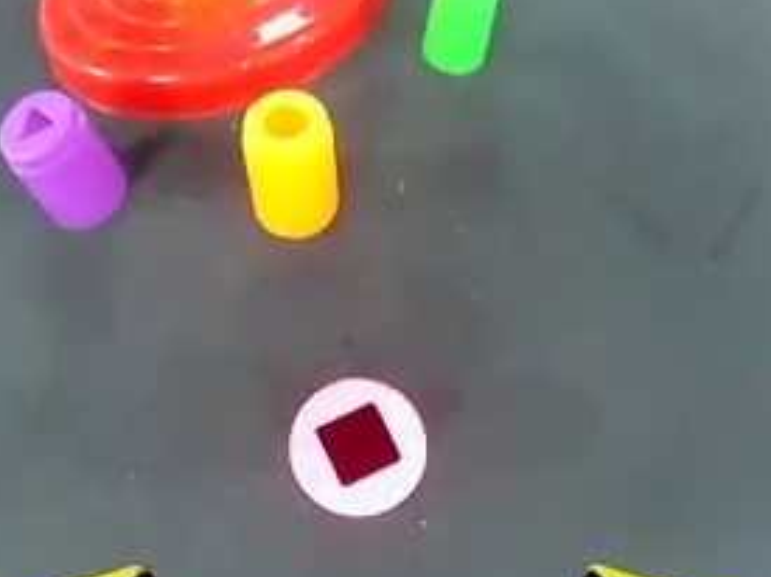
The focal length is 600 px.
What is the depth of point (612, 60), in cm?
24.5
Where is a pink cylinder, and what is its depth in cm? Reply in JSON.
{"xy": [363, 446], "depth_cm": 14.6}
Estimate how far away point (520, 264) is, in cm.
21.9
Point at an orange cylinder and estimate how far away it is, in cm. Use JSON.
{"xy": [290, 163], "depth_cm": 16.9}
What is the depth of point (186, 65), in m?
0.204
